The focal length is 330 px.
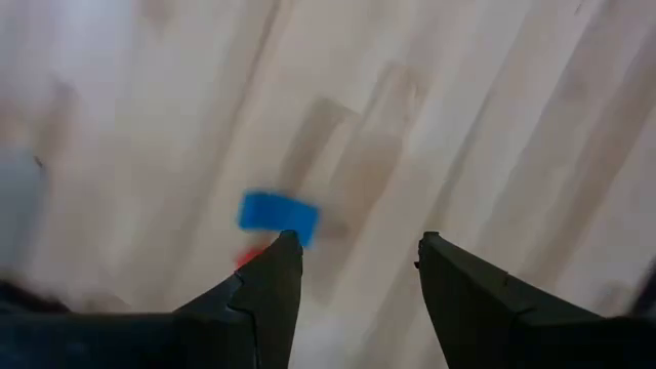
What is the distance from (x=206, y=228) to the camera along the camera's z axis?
0.298 metres

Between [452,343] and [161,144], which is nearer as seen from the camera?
[452,343]

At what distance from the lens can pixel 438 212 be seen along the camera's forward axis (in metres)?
0.283

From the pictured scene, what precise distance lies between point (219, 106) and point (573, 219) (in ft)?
1.035

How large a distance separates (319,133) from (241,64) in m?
0.088

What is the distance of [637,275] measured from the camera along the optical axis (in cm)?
27.9

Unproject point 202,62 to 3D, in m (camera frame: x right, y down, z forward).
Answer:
(-0.109, -0.107, 0.281)

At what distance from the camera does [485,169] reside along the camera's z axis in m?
0.277

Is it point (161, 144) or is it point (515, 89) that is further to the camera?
point (161, 144)

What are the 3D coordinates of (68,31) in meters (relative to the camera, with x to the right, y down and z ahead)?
(-0.228, -0.136, 0.285)

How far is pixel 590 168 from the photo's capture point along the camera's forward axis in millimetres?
271

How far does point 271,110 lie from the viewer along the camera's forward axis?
282mm

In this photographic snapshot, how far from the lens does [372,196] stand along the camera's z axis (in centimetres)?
28.5

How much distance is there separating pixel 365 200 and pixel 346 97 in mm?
88

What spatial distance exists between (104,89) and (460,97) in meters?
0.307

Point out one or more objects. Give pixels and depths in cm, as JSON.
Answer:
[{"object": "blue block", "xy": [280, 215], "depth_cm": 27.5}]

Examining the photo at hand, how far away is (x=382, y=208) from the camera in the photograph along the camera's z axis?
286mm

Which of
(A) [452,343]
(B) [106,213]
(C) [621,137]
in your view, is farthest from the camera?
(B) [106,213]
